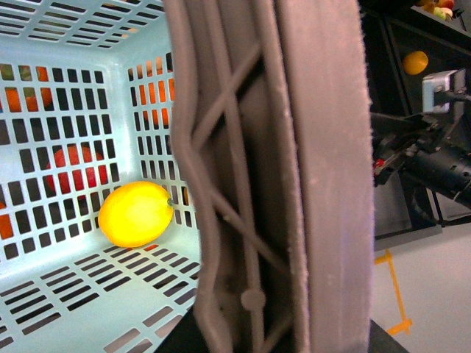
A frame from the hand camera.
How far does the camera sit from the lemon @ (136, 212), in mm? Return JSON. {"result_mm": 290}
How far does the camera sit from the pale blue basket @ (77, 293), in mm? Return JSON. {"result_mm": 250}
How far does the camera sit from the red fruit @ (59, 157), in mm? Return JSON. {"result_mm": 280}
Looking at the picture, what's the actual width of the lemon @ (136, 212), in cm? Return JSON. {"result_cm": 7.3}
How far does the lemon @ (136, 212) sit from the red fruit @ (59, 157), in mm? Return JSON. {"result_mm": 90}
